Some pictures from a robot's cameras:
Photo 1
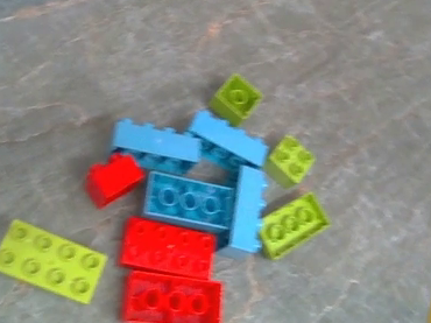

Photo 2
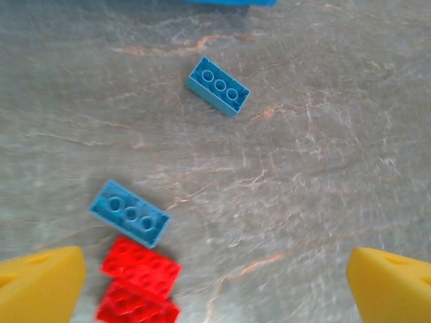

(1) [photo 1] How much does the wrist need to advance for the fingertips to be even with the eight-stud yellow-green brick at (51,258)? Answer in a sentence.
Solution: For the fingertips to be even with the eight-stud yellow-green brick at (51,258), the arm must advance 15.1 cm.
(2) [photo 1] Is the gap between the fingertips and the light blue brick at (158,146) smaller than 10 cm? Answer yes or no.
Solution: no
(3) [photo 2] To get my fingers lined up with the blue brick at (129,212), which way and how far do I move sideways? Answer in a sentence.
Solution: To be in line with the blue brick at (129,212), the fingertips should slide 7.6 cm left.
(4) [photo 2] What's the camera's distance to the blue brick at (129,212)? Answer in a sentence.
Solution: From the lens, the blue brick at (129,212) is about 23.3 cm away.
